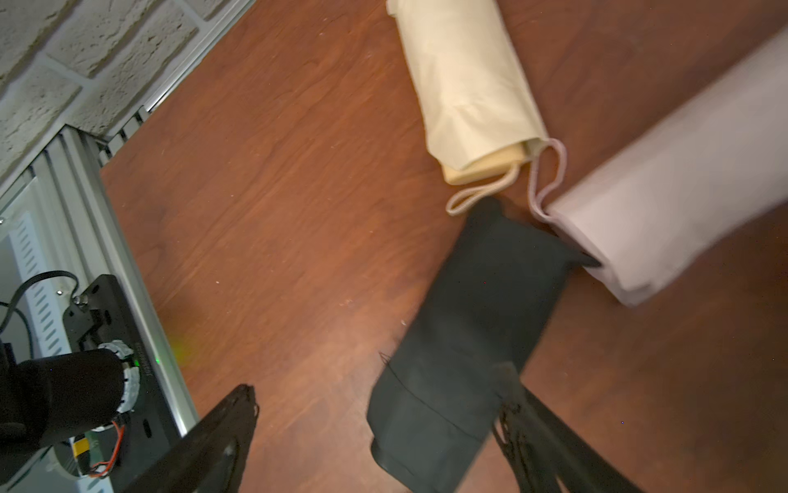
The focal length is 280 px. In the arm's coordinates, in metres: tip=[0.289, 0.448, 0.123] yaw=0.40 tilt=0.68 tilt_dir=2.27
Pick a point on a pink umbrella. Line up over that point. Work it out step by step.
Pink umbrella: at (682, 180)
Where the gripper would land: (417, 356)
Error right in the picture ≈ 0.143 m
Error up in the picture ≈ 0.091 m
Picture right, in the arm's axes = (cos(yaw), sin(yaw)) = (cos(0.40), sin(0.40)) = (0.921, 0.389)
Picture up, in the arm's axes = (-sin(yaw), cos(yaw)) = (-0.389, 0.921)
Move = error right × picture right + error up × picture up = 0.143 × (0.921, 0.389) + 0.091 × (-0.389, 0.921) = (0.096, 0.139) m
Target = tip + move = (0.289, 0.448) + (0.096, 0.139) = (0.385, 0.587) m
Length of the move = √(0.096² + 0.139²) = 0.169 m
Lined up already (within 0.02 m)? 0.169 ≥ 0.02, so no
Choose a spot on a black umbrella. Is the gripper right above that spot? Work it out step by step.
Black umbrella: at (482, 307)
Where the gripper would land: (417, 356)
Error right in the picture ≈ 0.040 m
Error up in the picture ≈ 0.029 m
Picture right, in the arm's axes = (cos(yaw), sin(yaw)) = (cos(0.40), sin(0.40)) = (0.921, 0.389)
Picture up, in the arm's axes = (-sin(yaw), cos(yaw)) = (-0.389, 0.921)
Move = error right × picture right + error up × picture up = 0.040 × (0.921, 0.389) + 0.029 × (-0.389, 0.921) = (0.026, 0.042) m
Target = tip + move = (0.289, 0.448) + (0.026, 0.042) = (0.315, 0.490) m
Length of the move = √(0.026² + 0.042²) = 0.049 m
Lined up (within 0.02 m)? 0.049 ≥ 0.02, so no
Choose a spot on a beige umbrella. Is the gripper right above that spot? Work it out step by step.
Beige umbrella: at (465, 86)
Where the gripper would land: (417, 356)
Error right in the picture ≈ 0.036 m
Error up in the picture ≈ 0.160 m
Picture right, in the arm's axes = (cos(yaw), sin(yaw)) = (cos(0.40), sin(0.40)) = (0.921, 0.389)
Picture up, in the arm's axes = (-sin(yaw), cos(yaw)) = (-0.389, 0.921)
Move = error right × picture right + error up × picture up = 0.036 × (0.921, 0.389) + 0.160 × (-0.389, 0.921) = (-0.029, 0.161) m
Target = tip + move = (0.289, 0.448) + (-0.029, 0.161) = (0.260, 0.609) m
Length of the move = √((-0.029)² + 0.161²) = 0.164 m
Lined up (within 0.02 m)? 0.164 ≥ 0.02, so no
